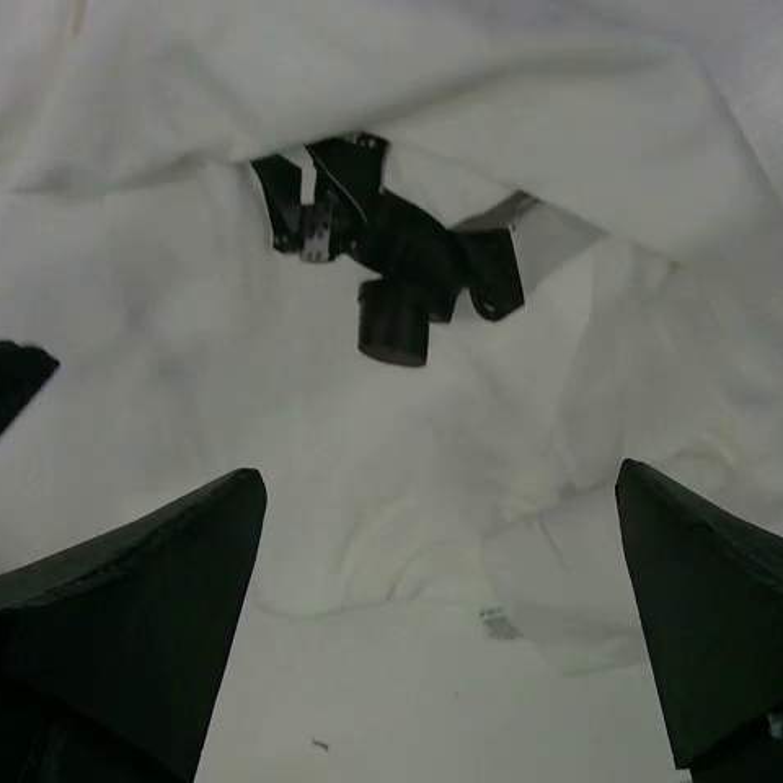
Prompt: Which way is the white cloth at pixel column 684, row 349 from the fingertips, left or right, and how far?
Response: right by 0.096m

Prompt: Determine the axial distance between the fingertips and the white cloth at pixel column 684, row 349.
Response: 0.101m

